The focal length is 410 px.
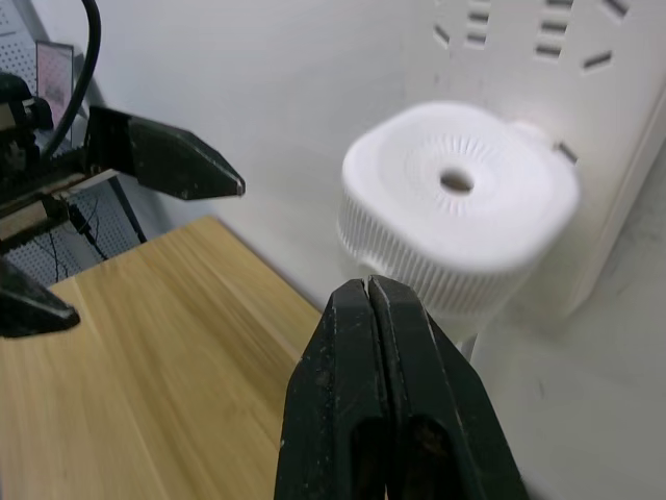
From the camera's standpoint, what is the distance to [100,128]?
17.4 cm

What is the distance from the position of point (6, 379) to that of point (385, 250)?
1.553 ft

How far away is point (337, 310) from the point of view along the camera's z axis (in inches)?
2.99

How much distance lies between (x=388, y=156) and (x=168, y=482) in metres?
0.307

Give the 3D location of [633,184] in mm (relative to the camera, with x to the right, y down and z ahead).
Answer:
(97, -20, 129)

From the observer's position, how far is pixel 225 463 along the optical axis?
0.310 meters

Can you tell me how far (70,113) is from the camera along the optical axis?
0.564ft

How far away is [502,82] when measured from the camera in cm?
14.7

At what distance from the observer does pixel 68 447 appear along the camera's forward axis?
0.337 meters

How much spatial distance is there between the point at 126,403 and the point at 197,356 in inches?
2.84

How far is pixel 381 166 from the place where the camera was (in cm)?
11.9

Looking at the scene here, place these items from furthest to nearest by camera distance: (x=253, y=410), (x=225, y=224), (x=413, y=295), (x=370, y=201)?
(x=225, y=224) → (x=253, y=410) → (x=370, y=201) → (x=413, y=295)

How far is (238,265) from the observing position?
1.679 feet

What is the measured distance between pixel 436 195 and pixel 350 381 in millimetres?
71

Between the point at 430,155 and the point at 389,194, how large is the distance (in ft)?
0.075

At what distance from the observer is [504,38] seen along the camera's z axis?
5.52 inches

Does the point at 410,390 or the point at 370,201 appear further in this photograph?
the point at 370,201

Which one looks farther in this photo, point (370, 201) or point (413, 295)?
point (370, 201)

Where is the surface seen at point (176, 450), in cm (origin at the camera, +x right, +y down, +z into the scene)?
(-12.6, 16.2, 32.2)

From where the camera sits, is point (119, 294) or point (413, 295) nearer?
point (413, 295)

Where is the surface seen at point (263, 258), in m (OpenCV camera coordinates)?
(-0.093, 0.015, 0.548)

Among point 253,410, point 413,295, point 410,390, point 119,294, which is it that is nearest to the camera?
point 410,390

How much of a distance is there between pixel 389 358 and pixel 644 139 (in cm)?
11.2
